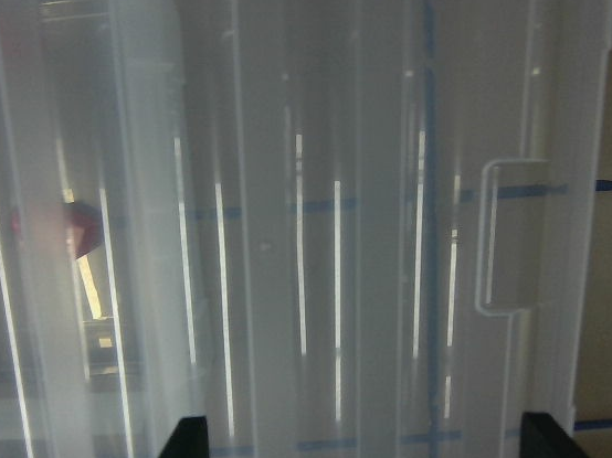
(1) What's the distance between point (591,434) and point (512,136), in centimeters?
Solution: 30.9cm
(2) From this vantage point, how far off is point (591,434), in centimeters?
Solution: Point (591,434) sits about 49.2cm away.
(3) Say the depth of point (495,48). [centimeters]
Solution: Roughly 42.4cm from the viewpoint.
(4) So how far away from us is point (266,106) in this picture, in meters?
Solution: The camera is 0.442m from point (266,106).
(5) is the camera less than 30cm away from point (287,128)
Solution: no
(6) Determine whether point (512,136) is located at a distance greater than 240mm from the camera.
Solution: yes
